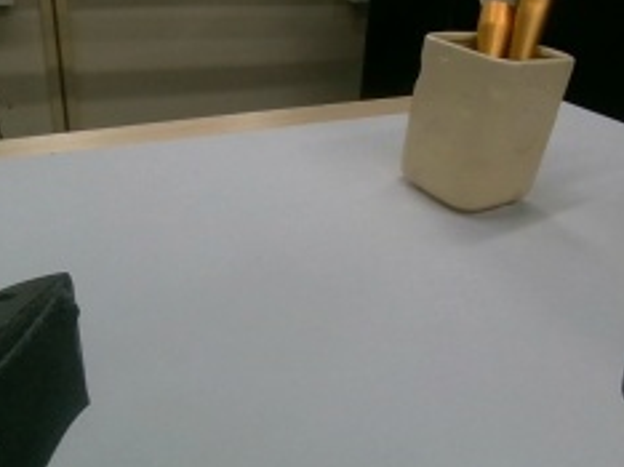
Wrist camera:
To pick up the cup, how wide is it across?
Best guess: 9.8 cm.
